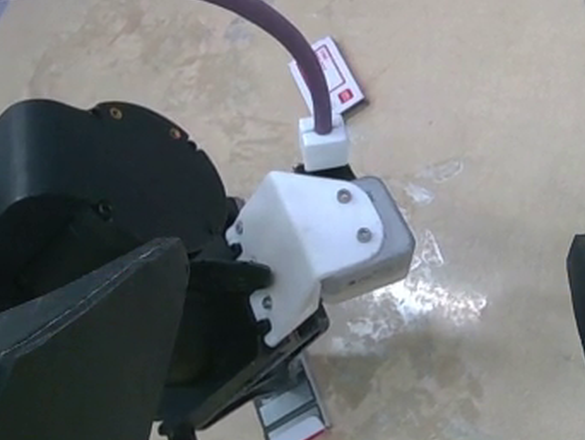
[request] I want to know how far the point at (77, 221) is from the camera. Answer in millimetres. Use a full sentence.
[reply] The point at (77, 221) is at a depth of 197 mm.
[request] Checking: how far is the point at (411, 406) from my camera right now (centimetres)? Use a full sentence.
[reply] The range from the camera to the point at (411, 406) is 38.0 cm.
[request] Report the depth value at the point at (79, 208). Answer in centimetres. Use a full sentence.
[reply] The camera sees the point at (79, 208) at a depth of 19.3 cm.
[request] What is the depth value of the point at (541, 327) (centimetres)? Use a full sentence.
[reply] The estimated depth of the point at (541, 327) from the camera is 35.6 cm.
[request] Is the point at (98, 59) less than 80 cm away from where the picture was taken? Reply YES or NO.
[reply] YES
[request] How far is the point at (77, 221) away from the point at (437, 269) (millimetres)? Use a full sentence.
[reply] The point at (77, 221) and the point at (437, 269) sit about 250 mm from each other.
